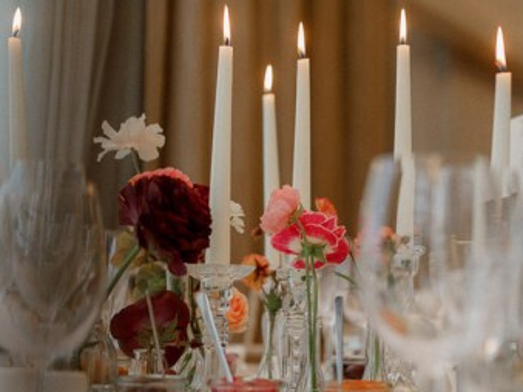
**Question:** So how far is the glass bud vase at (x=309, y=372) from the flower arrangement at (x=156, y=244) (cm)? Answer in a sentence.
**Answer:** As the crow flies, the glass bud vase at (x=309, y=372) to the flower arrangement at (x=156, y=244) is 17.1 centimeters.

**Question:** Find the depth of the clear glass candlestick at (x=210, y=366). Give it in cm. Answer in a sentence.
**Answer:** Seen from the camera, the clear glass candlestick at (x=210, y=366) lies at a depth of 153.6 centimeters.

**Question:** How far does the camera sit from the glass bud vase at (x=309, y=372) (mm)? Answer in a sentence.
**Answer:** The camera sees the glass bud vase at (x=309, y=372) at a depth of 1437 millimeters.

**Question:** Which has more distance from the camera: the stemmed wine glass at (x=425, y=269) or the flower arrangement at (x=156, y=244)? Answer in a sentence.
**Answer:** Given the flower arrangement at (x=156, y=244) and the stemmed wine glass at (x=425, y=269), the farther one from the lens is the flower arrangement.

